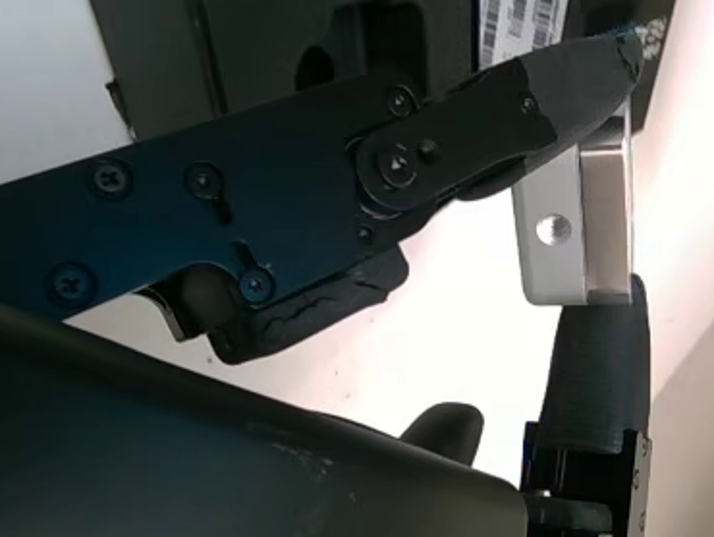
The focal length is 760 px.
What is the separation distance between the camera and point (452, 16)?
0.19 meters

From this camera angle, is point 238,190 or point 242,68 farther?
point 242,68

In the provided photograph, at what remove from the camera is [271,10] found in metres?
0.15

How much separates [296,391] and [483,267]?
0.12m

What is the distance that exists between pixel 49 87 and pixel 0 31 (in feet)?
0.05

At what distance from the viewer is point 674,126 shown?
18.34 inches

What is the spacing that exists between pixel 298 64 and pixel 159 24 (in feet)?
0.09

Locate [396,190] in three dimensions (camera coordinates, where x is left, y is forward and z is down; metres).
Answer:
(-0.005, 0.096, -0.010)

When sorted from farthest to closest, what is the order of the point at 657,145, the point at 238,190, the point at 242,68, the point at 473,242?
the point at 657,145 > the point at 473,242 > the point at 242,68 > the point at 238,190

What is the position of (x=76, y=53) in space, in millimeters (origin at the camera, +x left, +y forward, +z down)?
(59, 173, -46)

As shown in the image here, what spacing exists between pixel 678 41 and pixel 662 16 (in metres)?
0.14

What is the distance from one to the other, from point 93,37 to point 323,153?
10.2cm

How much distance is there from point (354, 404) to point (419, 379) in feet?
0.15

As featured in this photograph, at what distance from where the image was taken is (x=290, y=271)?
9.1cm

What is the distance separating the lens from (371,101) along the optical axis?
0.10 meters

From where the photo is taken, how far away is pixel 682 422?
98.3 centimetres

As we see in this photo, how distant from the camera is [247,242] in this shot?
0.09 metres

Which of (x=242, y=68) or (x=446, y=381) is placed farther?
(x=446, y=381)

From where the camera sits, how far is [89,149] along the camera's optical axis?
0.605ft

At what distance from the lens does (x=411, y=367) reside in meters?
0.33

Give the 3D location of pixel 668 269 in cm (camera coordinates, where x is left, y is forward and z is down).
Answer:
(-25.9, 60.3, 0.0)

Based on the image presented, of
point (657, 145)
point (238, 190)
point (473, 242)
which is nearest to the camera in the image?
point (238, 190)
